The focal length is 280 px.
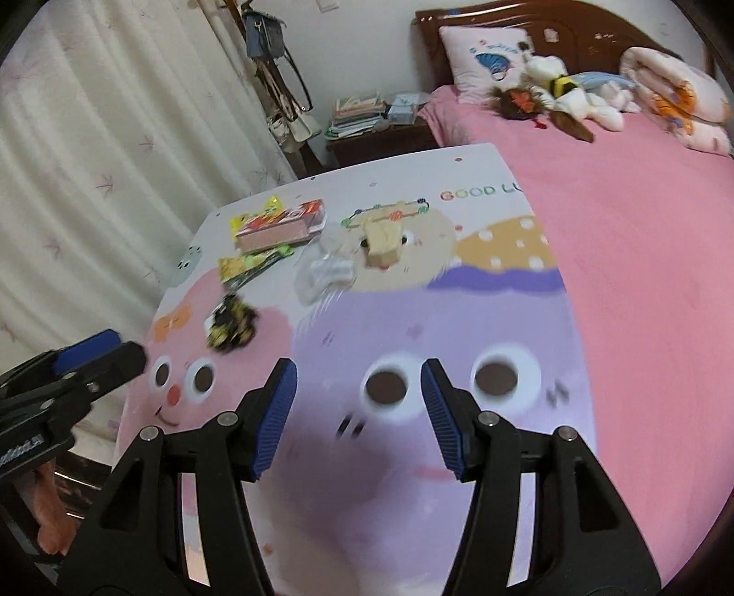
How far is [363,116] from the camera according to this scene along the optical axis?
1.091m

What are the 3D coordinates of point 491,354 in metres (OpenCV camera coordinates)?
(0.125, 0.065, 0.242)

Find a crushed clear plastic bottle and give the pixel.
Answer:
[325, 272]

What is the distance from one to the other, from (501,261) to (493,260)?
0.010 meters

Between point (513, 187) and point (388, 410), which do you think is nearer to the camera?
point (388, 410)

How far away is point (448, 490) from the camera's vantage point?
7.17 inches

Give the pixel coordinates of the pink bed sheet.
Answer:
(642, 274)

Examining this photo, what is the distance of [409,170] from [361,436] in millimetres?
421

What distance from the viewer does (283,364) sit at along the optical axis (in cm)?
11.0

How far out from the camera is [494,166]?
405 mm

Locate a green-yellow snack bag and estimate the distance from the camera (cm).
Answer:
[250,266], 40.7 cm

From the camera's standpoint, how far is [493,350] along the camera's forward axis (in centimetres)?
24.3

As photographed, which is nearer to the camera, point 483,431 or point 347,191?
point 483,431

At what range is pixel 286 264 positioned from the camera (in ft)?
1.360

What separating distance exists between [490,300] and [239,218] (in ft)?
1.468

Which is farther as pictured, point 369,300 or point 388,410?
point 369,300

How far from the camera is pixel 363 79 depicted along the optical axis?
1165mm

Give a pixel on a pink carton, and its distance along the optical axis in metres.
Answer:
(280, 226), 0.397 metres

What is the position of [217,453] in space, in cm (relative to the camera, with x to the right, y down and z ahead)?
(-3.9, 4.5, 5.9)

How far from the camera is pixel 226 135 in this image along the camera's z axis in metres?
0.780

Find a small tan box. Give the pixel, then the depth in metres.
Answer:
[383, 250], 0.333 metres

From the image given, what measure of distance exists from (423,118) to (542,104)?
503 mm
